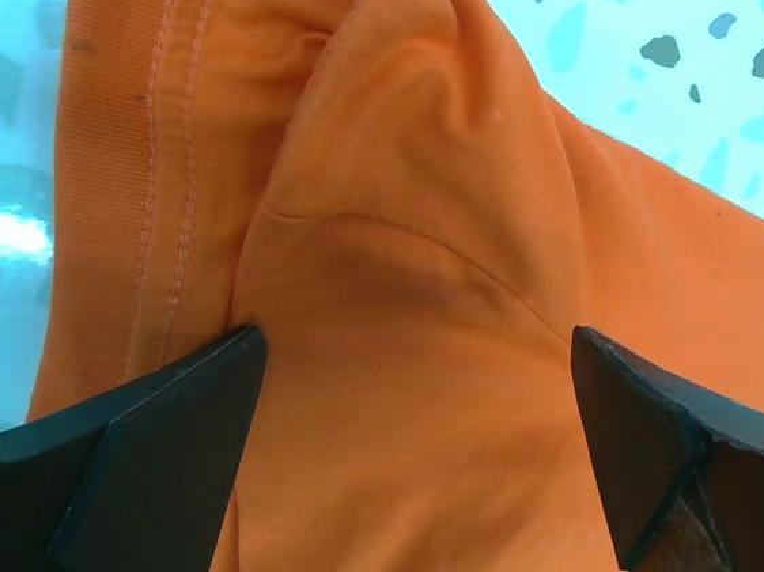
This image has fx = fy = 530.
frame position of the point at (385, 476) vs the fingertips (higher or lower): Lower.
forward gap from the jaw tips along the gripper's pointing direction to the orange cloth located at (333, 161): 2 centimetres.
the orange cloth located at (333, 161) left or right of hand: Left.
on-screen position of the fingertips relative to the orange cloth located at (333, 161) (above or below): Below.
